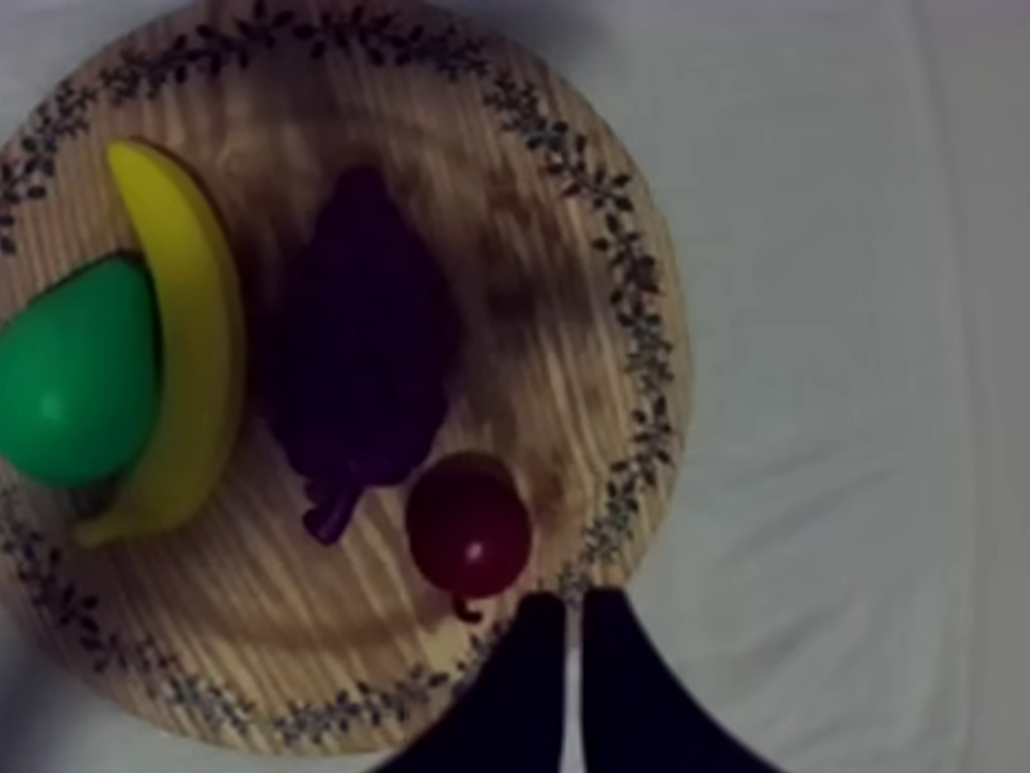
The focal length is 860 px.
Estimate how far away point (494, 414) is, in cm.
34.2
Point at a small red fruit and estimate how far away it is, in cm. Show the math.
Position in the image: (469, 528)
Endpoints: (436, 467), (499, 593)
Size in pixels = √((499 - 436)² + (593 - 467)²) = 141 px
Real size ≈ 5.4 cm
Distance from the camera = focal length × real size / size in pixels = 860 × 5.4 / 141 = 32.9 cm
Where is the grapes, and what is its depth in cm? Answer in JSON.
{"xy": [365, 343], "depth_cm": 28.1}
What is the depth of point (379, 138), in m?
0.31
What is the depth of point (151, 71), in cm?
26.6
